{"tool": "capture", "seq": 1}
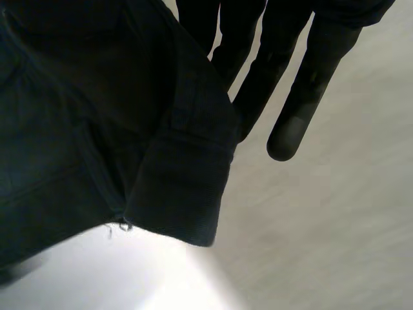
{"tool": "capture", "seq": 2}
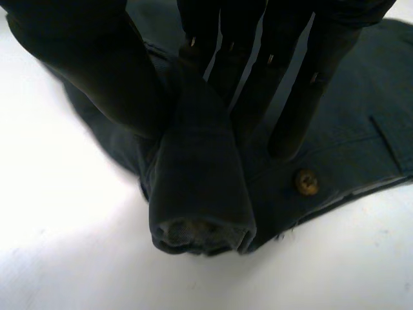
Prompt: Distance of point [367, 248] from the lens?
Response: About 21.0 centimeters.

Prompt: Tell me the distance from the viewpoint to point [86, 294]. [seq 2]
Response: It's about 18.4 centimeters away.

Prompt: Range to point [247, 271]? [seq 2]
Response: 19.8 centimeters.

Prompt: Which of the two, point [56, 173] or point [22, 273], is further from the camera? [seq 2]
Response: The more distant is point [56, 173].

